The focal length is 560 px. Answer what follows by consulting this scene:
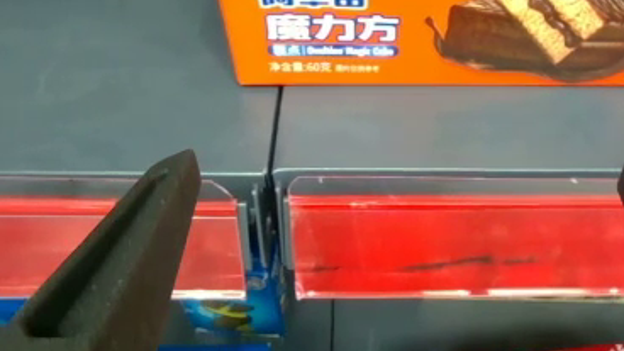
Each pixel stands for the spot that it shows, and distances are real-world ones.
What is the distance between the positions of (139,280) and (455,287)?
145mm

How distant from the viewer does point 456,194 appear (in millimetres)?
190

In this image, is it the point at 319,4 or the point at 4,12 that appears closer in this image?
the point at 319,4

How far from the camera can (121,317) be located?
8.4cm

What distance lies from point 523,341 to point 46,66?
501 mm

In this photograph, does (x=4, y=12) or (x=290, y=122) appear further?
(x=4, y=12)

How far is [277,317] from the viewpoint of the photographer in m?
0.532

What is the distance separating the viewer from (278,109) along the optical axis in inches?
8.83

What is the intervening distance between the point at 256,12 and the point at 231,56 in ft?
0.137

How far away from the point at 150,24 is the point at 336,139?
4.42 inches

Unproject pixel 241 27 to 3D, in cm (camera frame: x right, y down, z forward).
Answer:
(-2.5, -5.5, 21.2)

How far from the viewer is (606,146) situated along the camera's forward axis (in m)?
0.197

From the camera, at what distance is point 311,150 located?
0.207 meters

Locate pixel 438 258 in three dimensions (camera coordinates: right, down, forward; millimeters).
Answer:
(47, 31, 201)

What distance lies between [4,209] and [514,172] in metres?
0.180

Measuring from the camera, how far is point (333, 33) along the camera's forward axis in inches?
8.28

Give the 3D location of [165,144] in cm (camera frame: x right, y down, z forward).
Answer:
(-5.4, -1.1, 21.6)

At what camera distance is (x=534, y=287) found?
205 millimetres

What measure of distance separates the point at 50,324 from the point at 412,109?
0.535ft

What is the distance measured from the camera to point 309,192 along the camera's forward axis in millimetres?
196

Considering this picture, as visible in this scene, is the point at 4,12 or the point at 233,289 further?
the point at 4,12
